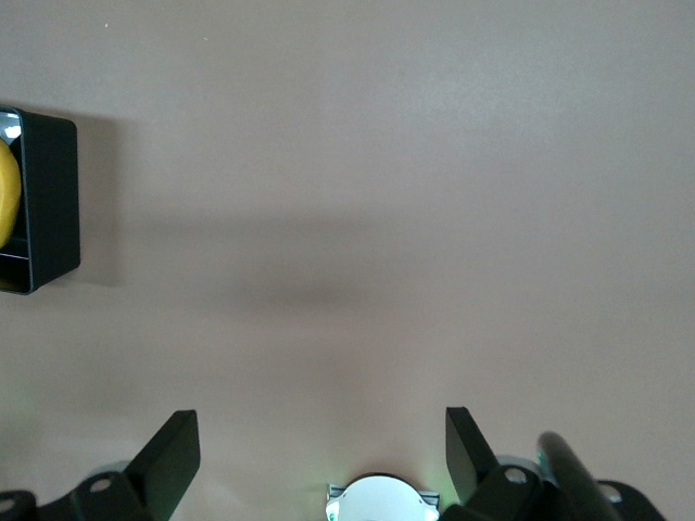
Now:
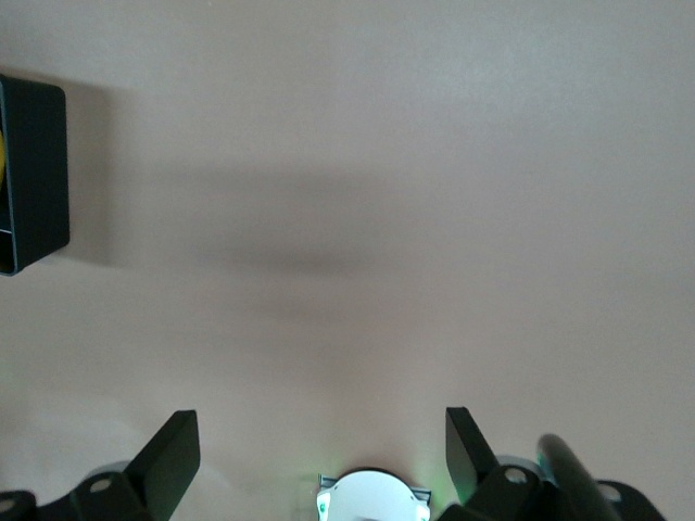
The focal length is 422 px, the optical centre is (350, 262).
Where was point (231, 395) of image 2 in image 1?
[238, 407]
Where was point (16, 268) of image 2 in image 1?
[32, 288]
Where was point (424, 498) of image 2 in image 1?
[433, 503]
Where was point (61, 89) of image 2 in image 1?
[73, 122]
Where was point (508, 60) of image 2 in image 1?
[479, 72]
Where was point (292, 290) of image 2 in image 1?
[292, 299]
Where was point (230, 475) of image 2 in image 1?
[240, 490]
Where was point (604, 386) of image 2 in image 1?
[599, 377]
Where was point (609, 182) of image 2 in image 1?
[583, 179]
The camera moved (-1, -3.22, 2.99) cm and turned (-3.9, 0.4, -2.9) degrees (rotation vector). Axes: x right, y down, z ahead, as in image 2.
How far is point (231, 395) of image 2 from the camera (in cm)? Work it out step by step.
Match in image 1: (238, 407)
Lens distortion: small
With the camera's turn undone = (238, 407) rotated by (3.9, -0.4, 2.9) degrees = (231, 370)
Shift in y = 370 − 395 = -25 px
Pixels from centre = 370 − 262 = 108 px
Depth = (focal length × move down − pixels from centre × move ahead) / shift = (422 × (-3.22) − 108 × 2.99) / (-25) = (-1358.84 − 322.92) / (-25) = -1681.76 / (-25) = 67.3 cm
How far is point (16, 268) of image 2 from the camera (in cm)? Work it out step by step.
Match in image 1: (32, 288)
Lens distortion: small
With the camera's turn undone = (32, 288) rotated by (3.9, -0.4, 2.9) degrees = (27, 243)
Shift in y = 243 − 268 = -25 px
Pixels from centre = 243 − 262 = -19 px
Depth = (focal length × move down − pixels from centre × move ahead) / shift = (422 × (-3.22) − (-19) × 2.99) / (-25) = (-1358.84 − (-56.81)) / (-25) = -1302.03 / (-25) = 52.1 cm
